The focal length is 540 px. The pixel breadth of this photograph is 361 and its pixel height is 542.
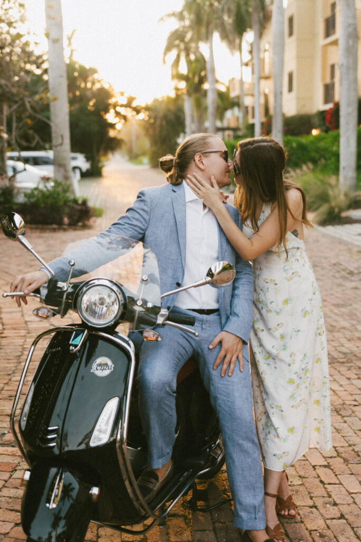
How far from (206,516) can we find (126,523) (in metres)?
0.75

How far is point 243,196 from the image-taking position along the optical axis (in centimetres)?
282

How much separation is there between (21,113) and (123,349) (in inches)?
539

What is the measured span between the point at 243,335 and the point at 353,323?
155 inches

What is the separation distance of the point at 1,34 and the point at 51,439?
12.6 m

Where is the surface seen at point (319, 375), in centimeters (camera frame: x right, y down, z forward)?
(72, 54, 280)

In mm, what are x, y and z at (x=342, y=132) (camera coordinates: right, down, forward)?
(4465, -3818, 14844)

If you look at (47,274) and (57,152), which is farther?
(57,152)

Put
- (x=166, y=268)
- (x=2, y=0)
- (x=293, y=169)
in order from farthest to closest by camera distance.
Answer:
(x=293, y=169)
(x=2, y=0)
(x=166, y=268)

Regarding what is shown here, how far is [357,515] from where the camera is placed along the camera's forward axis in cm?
282

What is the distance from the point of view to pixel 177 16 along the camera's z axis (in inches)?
1709

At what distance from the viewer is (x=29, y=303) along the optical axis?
22.4 feet

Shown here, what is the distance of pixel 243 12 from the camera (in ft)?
117

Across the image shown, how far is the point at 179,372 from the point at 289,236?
87 centimetres

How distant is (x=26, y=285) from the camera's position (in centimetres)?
211

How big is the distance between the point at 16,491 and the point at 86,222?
1175 cm

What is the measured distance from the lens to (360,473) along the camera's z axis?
10.6ft

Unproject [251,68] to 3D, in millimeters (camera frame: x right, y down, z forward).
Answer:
(6052, -17321, 46094)

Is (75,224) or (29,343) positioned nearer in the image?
(29,343)

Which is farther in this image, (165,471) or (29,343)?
(29,343)

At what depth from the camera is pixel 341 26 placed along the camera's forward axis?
14.3 m

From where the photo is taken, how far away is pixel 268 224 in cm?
265

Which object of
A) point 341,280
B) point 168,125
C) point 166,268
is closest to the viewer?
point 166,268
